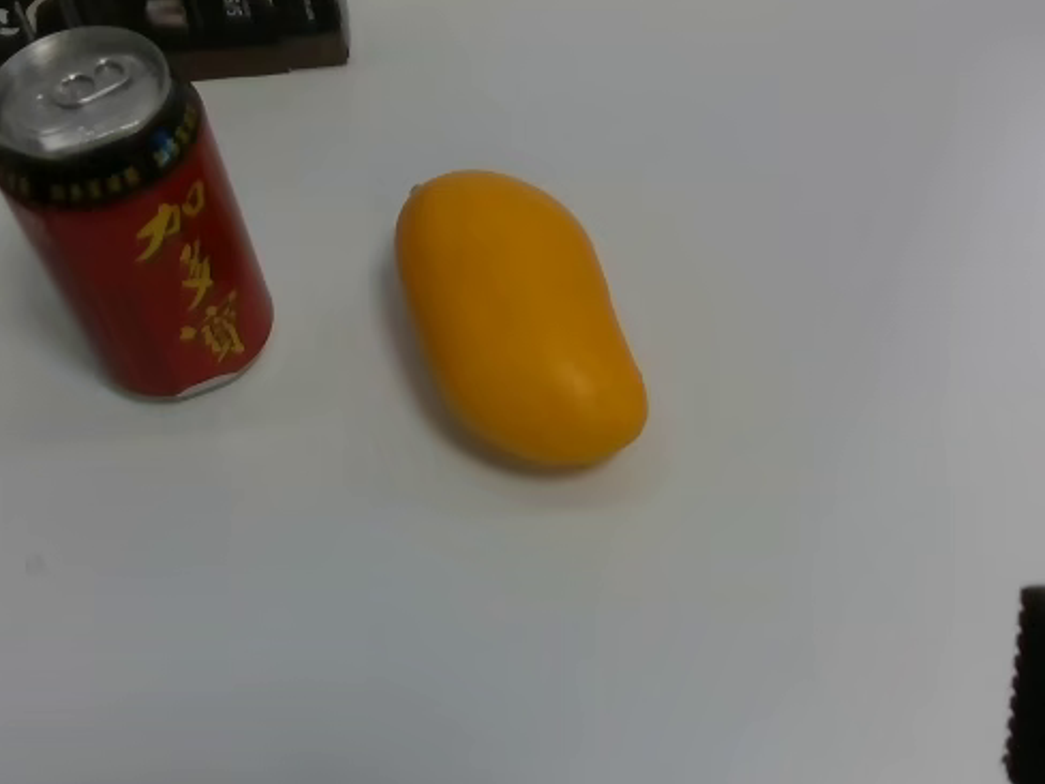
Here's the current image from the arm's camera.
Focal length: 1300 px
Operator: What's the real length of the upright red drink can located at (131, 217), longest dimension?
Robot: around 120 millimetres
Operator: i wonder if the smooth orange-yellow oval mango located at (515, 318) is wider than 100 millimetres
Reply YES or NO.
Robot: NO
Operator: Let's figure out how wide the upright red drink can located at (131, 217) is.
Robot: around 61 millimetres
Operator: How far would I have to move to get from the smooth orange-yellow oval mango located at (515, 318) to the upright red drink can located at (131, 217) in a straight line?
Robot: around 116 millimetres
Operator: What distance is the upright red drink can located at (131, 217) from the camera at?
Robot: around 382 millimetres
